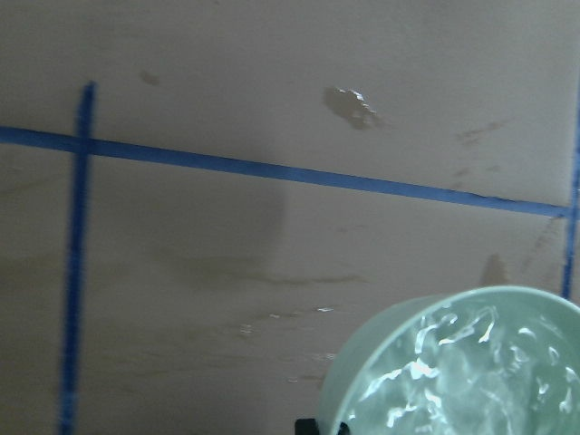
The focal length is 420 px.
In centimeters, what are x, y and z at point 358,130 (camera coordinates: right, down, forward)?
(5.1, -6.7, 31.7)

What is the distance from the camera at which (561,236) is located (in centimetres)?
37.1

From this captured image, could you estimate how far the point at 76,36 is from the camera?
0.265m

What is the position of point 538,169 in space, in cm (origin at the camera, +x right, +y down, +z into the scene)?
(21.3, -4.3, 36.1)

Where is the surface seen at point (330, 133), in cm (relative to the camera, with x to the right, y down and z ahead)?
(2.9, -6.4, 31.1)

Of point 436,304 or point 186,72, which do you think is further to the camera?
point 186,72

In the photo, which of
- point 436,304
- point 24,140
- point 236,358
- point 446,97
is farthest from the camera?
point 446,97

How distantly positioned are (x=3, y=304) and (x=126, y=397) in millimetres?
98

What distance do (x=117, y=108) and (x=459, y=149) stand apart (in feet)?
0.844

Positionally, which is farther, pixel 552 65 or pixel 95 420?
pixel 552 65

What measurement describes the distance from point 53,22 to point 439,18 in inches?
10.86

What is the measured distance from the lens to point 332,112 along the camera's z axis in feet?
1.020

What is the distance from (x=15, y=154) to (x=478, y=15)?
354 mm

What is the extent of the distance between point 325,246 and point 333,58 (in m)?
0.138

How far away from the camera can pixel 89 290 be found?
273 mm

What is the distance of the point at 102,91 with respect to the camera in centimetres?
27.0

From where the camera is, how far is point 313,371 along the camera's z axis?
316 millimetres

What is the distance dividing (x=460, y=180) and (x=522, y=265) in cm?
9.6

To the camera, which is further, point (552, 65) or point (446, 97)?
point (552, 65)

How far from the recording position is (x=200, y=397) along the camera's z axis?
29.4 centimetres

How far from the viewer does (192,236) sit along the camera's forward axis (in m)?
0.289

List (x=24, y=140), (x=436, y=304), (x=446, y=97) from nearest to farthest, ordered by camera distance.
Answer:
(x=436, y=304), (x=24, y=140), (x=446, y=97)

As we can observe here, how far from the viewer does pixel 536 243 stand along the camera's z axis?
365 mm
